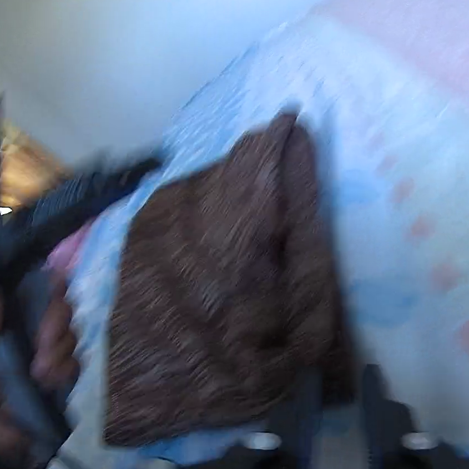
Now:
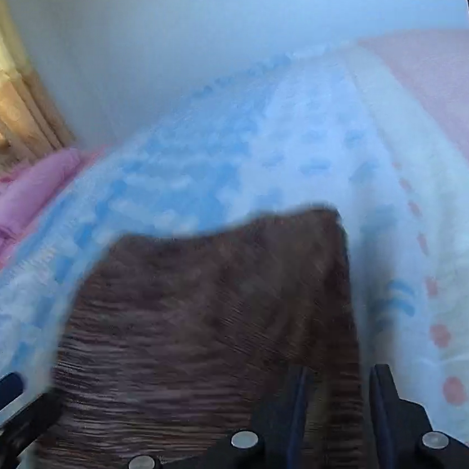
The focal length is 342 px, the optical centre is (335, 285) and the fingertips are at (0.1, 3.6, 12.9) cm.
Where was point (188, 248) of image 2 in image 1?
[194, 185]
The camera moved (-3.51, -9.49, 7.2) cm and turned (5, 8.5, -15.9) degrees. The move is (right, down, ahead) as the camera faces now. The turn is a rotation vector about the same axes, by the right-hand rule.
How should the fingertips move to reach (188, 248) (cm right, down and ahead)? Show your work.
In image 1: (194, 185)
Lens distortion: too large to triangulate
Depth by eye ≈ 22.5 cm
Right of the camera ≈ -10.4 cm
Down from the camera ≈ -2.7 cm
From the fingertips = (right, down, depth) - fingertips = (-10.4, -2.7, 22.5) - (0.1, 3.6, 12.9) = (-10.5, -6.3, 9.6) cm
Between the fingers? no
